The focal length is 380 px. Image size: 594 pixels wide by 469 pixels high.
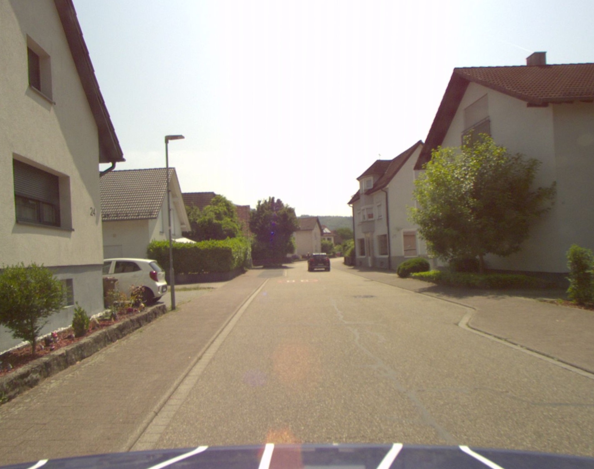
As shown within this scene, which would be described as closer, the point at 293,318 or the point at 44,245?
the point at 44,245

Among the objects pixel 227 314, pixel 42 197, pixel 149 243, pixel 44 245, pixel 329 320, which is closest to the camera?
pixel 44 245

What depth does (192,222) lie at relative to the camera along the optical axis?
122 feet

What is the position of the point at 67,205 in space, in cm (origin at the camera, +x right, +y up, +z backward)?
(-514, 65, -810)

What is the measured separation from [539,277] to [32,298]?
16079 mm

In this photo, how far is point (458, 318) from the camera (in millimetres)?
9140

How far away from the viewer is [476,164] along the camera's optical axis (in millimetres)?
15056

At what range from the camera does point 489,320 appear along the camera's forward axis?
28.8 ft

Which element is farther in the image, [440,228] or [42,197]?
[440,228]

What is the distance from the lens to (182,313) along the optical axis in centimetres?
1044

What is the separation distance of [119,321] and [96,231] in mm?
2479

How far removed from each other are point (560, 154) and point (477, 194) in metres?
2.77

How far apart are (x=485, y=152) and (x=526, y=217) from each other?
9.17ft

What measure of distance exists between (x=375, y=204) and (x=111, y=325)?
92.7 ft

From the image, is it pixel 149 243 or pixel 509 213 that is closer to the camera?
pixel 509 213

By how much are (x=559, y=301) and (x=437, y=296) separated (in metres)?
3.29

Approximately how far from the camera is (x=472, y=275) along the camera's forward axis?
15484 mm

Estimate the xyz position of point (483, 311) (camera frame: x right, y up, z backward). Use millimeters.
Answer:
(4680, -1970, -9880)

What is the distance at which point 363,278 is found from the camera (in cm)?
2390

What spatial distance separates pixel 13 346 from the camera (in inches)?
192

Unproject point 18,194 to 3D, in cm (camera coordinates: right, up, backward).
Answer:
(-522, 74, -675)

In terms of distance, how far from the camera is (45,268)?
23.0 feet

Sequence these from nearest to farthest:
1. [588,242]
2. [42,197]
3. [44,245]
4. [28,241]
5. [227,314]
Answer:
[28,241] < [44,245] < [42,197] < [227,314] < [588,242]
